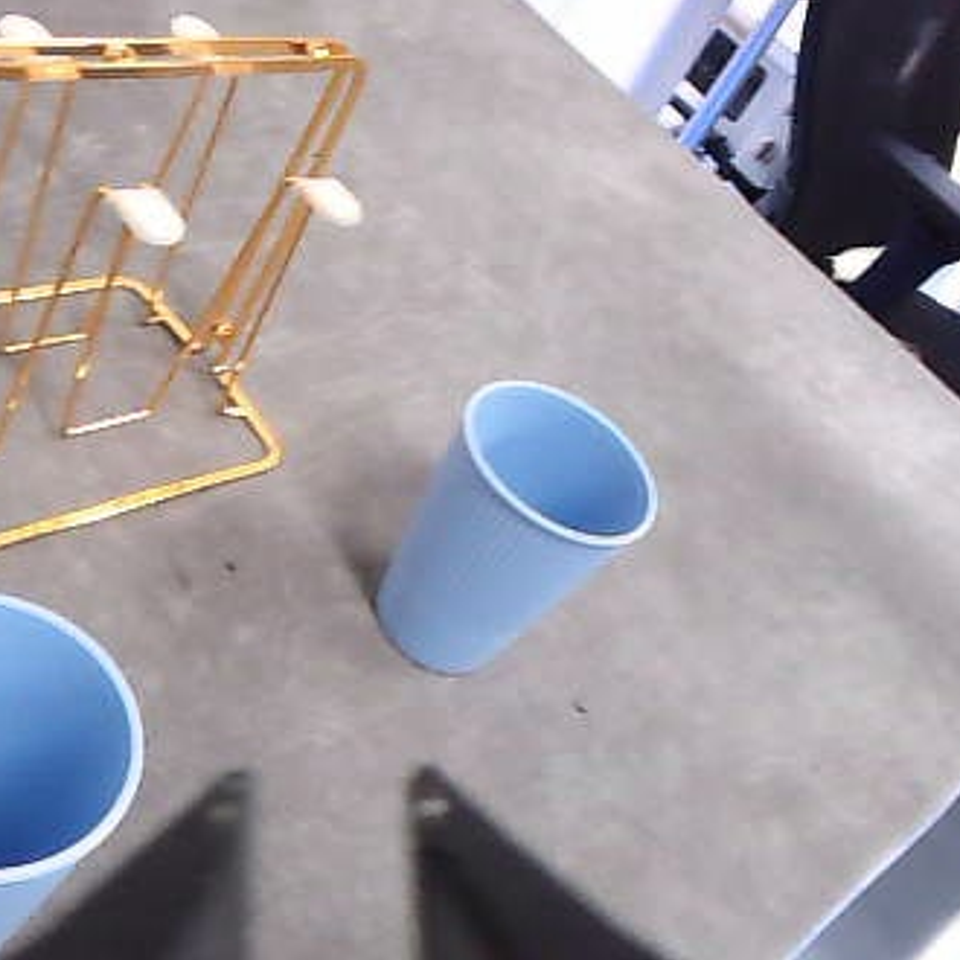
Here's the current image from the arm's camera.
Which way should the end effector shift to line up with the blue cup at pixel (504,551), left or right?

Hmm, right.

Moving forward 15cm along where it's aimed, does the hand stay short of the blue cup at pixel (504,551)?

yes

